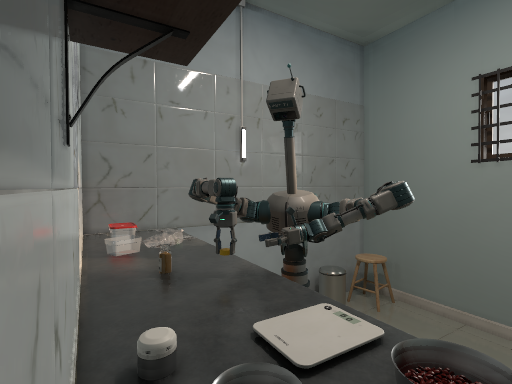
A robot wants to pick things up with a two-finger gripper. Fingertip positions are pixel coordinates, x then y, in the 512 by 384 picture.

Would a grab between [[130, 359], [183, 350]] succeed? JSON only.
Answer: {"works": true}

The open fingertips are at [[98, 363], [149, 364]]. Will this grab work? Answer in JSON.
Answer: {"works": false, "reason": "finger_hits_object"}

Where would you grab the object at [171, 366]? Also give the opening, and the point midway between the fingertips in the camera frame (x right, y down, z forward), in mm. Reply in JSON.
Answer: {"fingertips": [[131, 355], [181, 350]], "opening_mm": 78, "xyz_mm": [-162, 265, 467]}

